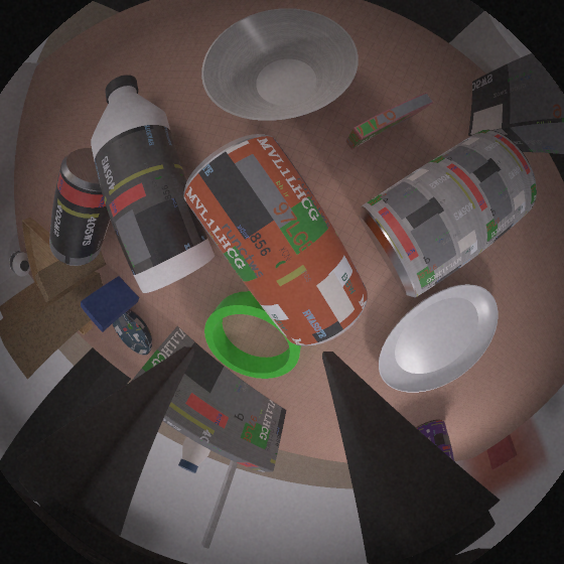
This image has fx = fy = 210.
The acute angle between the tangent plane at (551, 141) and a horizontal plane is 90°.
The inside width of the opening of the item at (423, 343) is 5.7 in.
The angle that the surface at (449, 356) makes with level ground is 0°.
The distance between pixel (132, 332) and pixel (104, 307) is 3.8 in.
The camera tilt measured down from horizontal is 62°.
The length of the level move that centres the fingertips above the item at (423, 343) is 6.9 in.
